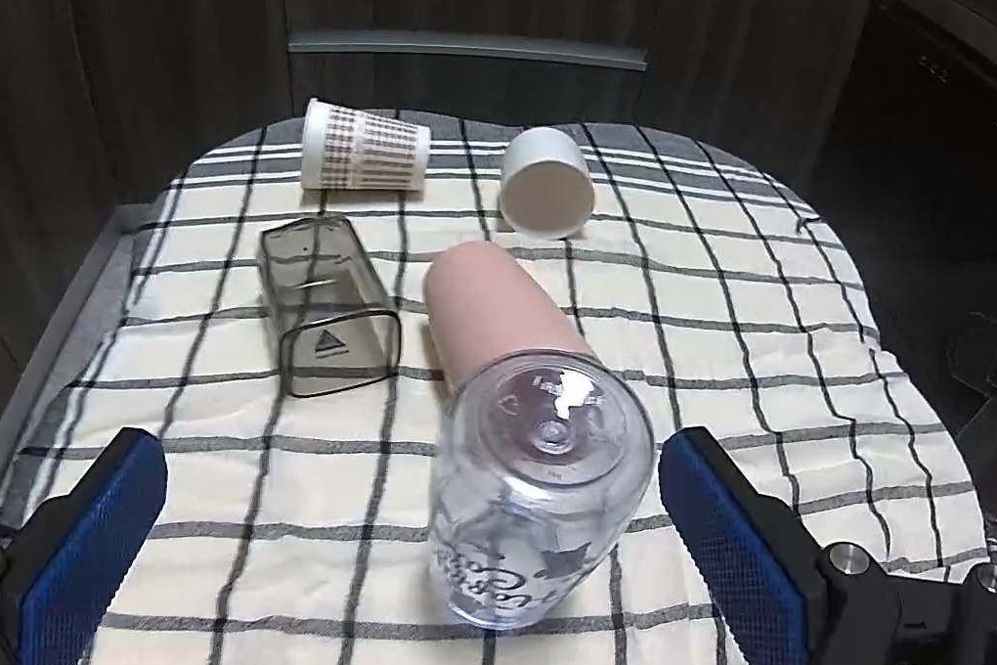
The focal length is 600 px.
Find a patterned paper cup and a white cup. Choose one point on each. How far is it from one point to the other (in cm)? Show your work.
Patterned paper cup: at (362, 159), depth ≈ 44.0 cm
White cup: at (547, 197), depth ≈ 41.6 cm
Difference across the image ≈ 13.6 cm
Depth difference = 44.0 - 41.6 = 2.4 cm
Straight-line distance = √(difference across the image² + depth difference²) = √(13.6² + 2.4²) = 13.8 cm
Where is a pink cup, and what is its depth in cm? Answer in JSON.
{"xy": [498, 309], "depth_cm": 29.1}
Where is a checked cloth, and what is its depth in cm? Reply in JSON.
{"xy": [321, 627], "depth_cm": 22.5}
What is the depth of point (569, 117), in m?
0.992
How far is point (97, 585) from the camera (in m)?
0.074
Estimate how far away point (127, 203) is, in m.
1.121
